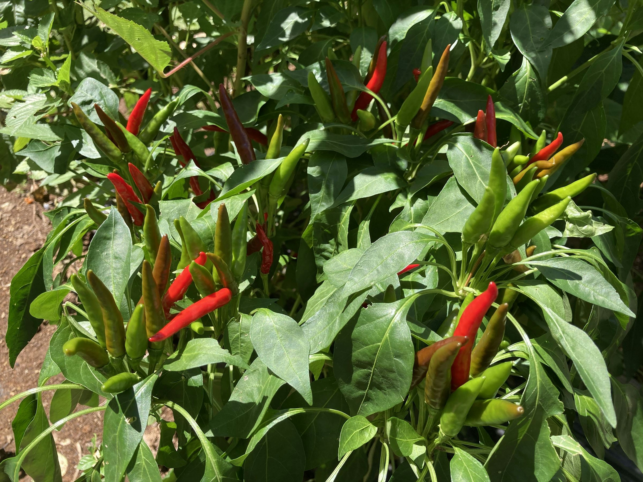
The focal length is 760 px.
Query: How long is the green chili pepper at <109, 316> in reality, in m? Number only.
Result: 0.048
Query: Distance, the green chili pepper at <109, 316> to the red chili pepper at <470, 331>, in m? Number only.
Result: 0.188
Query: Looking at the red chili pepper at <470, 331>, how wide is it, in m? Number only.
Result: 0.011
